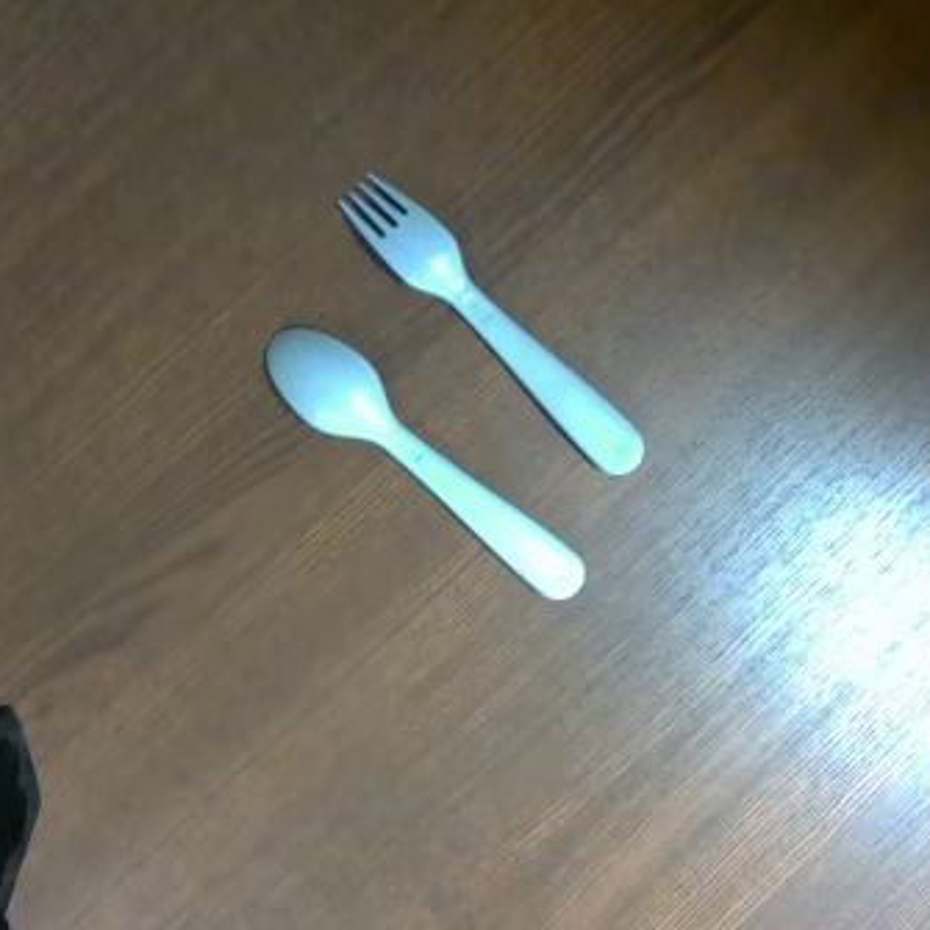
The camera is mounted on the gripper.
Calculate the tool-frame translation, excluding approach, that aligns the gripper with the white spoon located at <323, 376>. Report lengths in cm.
Left by 5.8 cm; down by 5.7 cm
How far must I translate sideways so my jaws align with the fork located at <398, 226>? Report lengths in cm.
Left by 2.9 cm
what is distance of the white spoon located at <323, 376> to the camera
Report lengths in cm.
35.2 cm
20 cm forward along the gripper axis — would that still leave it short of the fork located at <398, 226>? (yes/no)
Yes
